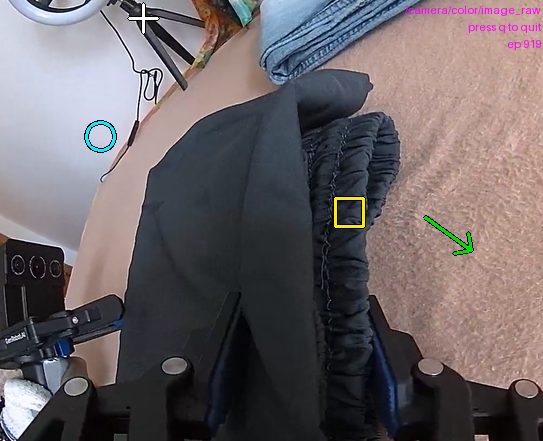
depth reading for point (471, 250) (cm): 11
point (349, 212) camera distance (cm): 12
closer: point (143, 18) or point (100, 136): point (143, 18)
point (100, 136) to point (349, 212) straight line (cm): 96
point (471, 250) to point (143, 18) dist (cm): 61
